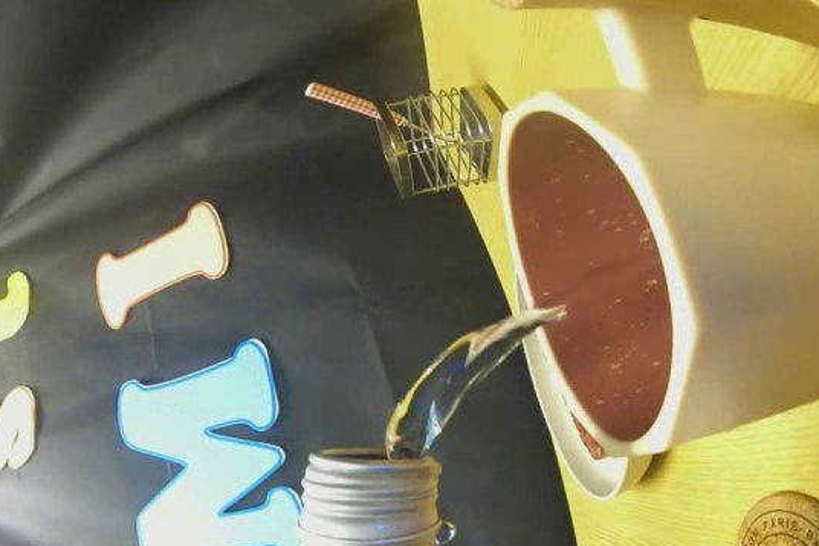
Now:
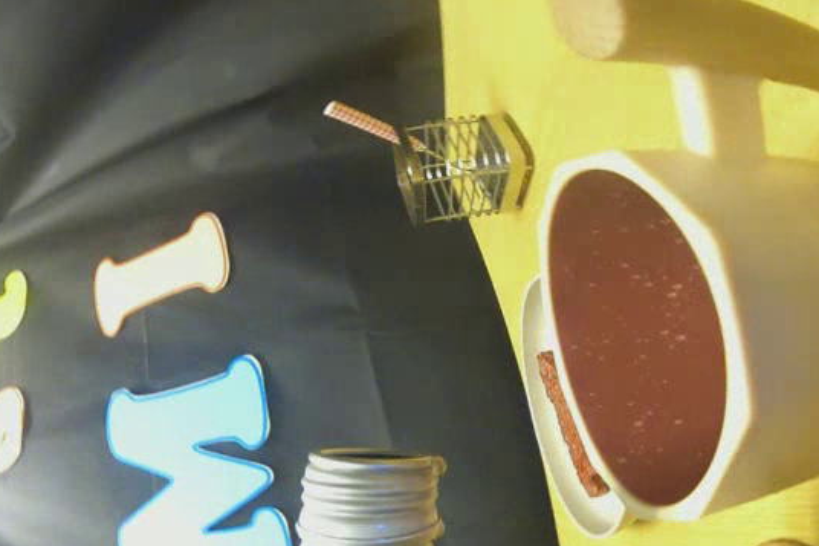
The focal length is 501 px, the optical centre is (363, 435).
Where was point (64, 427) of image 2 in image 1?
[76, 421]
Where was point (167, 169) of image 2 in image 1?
[158, 161]
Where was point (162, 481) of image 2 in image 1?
[176, 467]
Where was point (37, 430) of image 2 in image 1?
[49, 426]
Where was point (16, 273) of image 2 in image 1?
[16, 273]
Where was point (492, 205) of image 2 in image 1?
[480, 174]
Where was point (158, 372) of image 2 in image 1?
[165, 361]
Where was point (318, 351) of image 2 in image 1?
[321, 331]
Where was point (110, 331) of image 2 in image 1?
[115, 323]
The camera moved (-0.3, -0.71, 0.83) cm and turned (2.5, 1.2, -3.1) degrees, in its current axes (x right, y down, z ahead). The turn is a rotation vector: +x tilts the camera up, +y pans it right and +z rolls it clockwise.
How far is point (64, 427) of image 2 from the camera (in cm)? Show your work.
Match in image 1: (76, 421)
Lens distortion: too large to triangulate
Depth ≈ 76.5 cm
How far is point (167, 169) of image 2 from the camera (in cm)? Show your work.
Match in image 1: (158, 161)
Lens distortion: too large to triangulate
Depth ≈ 74.6 cm
